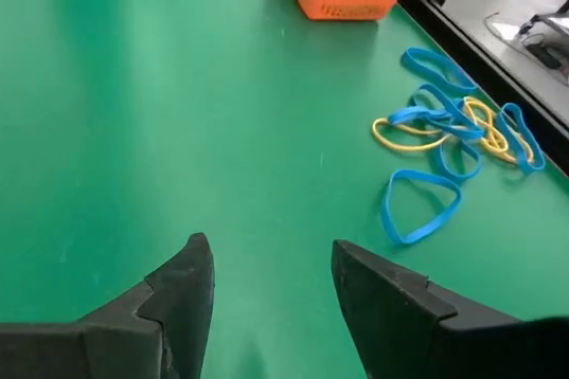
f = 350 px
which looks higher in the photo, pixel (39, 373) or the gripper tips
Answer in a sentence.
The gripper tips are higher in the photo.
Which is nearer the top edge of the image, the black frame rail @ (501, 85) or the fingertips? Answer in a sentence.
The black frame rail @ (501, 85) is nearer the top of the image than the fingertips.
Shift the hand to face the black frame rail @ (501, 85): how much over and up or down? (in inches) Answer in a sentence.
In its own frame, the gripper should go toward the black frame rail @ (501, 85) by 8.9 inches right and 1.4 inches up.
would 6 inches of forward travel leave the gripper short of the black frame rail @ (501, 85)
yep
